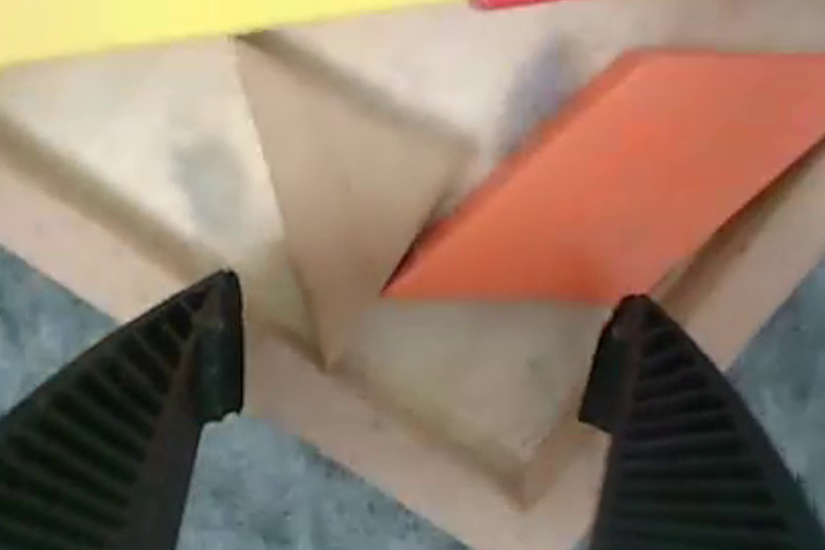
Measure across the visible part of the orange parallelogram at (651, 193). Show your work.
Physical size ≈ 3.0 cm
Endpoints: (568, 102), (701, 249)
Size in the image = √((701 - 568)² + (249 - 102)²) = 198 px
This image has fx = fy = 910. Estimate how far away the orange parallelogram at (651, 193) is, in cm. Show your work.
Depth = focal length × physical size / size in the image = 910 × 3.0 / 198 = 13.8 cm
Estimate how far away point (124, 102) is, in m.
0.127
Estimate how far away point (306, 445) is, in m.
0.140
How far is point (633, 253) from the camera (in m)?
0.132
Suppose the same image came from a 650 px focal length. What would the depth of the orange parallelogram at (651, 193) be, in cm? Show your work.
Depth = focal length × physical size / size in the image = 650 × 3.0 / 198 = 9.8 cm
